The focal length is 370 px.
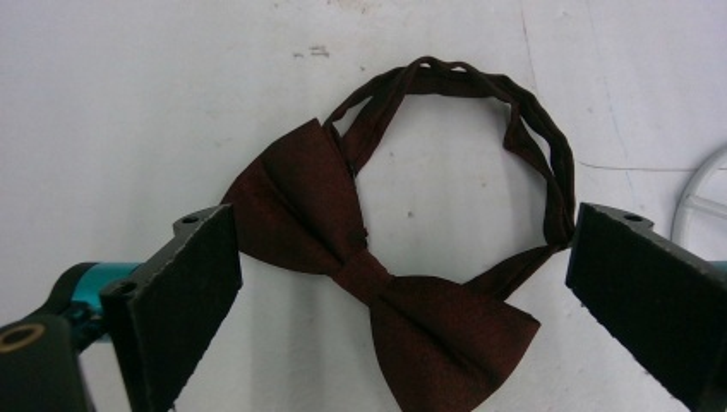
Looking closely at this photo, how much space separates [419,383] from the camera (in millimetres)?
129

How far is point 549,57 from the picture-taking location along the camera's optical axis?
7.03 inches

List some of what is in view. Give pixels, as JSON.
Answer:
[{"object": "bow tie", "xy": [378, 284]}]

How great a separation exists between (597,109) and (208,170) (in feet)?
0.583

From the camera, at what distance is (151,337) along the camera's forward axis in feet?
0.200

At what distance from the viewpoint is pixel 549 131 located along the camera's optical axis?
16.1cm

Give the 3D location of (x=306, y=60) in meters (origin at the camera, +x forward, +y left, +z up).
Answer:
(0.164, 0.025, 0.064)

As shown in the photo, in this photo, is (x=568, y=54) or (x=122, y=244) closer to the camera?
(x=122, y=244)

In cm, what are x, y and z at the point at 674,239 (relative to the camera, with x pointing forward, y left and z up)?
(16.3, -13.7, -1.5)

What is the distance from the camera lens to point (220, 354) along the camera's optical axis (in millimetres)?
134

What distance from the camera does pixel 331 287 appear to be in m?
0.144

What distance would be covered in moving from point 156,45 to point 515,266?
0.177 m

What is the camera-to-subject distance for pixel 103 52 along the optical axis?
156mm

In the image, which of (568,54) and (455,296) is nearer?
(455,296)

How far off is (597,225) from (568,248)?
7.4cm

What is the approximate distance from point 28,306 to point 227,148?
8.9 centimetres

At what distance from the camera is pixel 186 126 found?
152 mm

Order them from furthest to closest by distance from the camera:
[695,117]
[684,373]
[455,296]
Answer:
[695,117]
[455,296]
[684,373]
